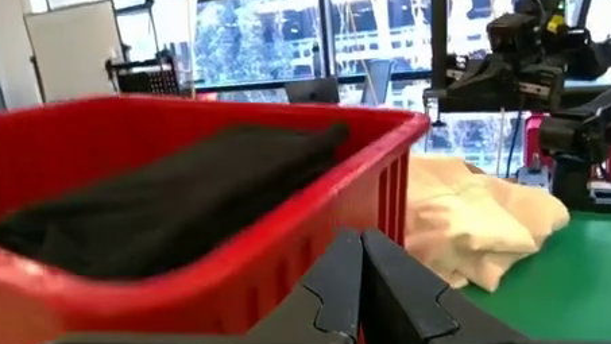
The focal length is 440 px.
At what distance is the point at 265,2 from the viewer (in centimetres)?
361.9

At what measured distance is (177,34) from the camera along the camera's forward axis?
346.6 centimetres

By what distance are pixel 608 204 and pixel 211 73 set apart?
11.790ft

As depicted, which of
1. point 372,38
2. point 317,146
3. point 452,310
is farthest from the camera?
point 372,38

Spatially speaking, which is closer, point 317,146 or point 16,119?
point 317,146

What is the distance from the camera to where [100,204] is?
0.350m

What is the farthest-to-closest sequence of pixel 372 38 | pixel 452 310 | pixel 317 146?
pixel 372 38 → pixel 317 146 → pixel 452 310

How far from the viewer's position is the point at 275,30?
3.658 m

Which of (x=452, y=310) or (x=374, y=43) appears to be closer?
(x=452, y=310)

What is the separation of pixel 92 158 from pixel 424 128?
53.6cm

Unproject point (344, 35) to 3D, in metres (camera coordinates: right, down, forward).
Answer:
(0.316, -1.101, 3.545)

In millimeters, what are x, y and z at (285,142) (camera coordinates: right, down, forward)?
(-20, -29, 435)

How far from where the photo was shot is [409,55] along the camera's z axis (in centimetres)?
343.0

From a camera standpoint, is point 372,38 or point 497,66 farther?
point 372,38

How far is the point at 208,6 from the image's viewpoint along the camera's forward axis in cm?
375.7

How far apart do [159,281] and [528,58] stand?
0.573 meters

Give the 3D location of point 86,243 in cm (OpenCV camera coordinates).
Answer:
(-15.6, 5.1, 31.0)

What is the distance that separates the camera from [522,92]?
1.865 ft

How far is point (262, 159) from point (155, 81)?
93.33 inches

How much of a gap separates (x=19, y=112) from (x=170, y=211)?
1.414 ft

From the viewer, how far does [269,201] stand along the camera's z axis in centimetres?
36.6

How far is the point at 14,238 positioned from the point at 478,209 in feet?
1.637

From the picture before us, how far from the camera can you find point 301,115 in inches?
22.19
